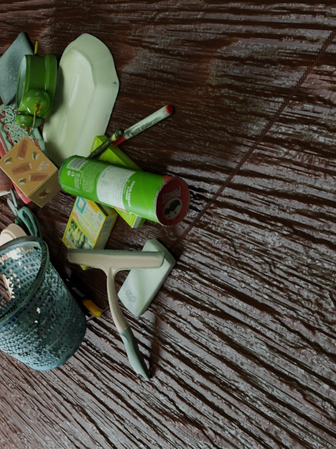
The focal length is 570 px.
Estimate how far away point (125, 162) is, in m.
0.95
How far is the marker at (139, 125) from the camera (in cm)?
90.6
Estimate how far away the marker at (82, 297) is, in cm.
113.1
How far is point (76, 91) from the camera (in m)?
1.01
